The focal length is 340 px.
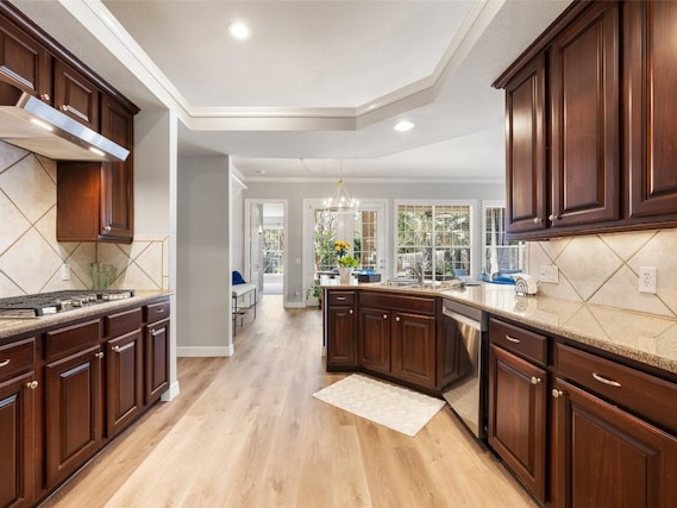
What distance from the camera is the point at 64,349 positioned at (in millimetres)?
1656

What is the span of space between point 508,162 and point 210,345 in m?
3.61

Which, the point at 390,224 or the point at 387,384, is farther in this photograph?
the point at 390,224

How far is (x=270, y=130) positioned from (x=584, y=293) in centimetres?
274

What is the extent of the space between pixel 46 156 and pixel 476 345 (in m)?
3.16

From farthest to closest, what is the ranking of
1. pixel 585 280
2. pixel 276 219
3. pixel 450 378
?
pixel 276 219 > pixel 450 378 > pixel 585 280

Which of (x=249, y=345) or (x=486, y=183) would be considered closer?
(x=249, y=345)

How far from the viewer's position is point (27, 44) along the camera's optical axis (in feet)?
5.77

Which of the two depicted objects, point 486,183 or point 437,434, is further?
point 486,183

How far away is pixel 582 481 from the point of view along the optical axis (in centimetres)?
131

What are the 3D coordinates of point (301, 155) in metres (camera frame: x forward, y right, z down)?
(3.99, -0.44, -1.16)

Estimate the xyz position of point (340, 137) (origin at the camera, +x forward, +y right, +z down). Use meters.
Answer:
(3.40, 0.02, -1.16)

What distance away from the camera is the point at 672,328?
1.36m

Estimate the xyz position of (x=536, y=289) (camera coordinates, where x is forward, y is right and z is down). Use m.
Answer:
(2.39, 1.35, 0.25)

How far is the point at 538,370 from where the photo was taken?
1.57 metres

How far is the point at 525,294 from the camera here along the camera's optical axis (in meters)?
2.41

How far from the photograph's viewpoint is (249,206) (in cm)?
741

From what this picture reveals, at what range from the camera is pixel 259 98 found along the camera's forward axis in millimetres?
3429

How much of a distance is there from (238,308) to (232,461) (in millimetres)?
4043

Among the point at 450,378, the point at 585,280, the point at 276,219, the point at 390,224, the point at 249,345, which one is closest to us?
the point at 585,280

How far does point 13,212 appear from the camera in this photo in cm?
206

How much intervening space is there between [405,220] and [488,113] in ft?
15.7

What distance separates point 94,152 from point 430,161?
5141 millimetres
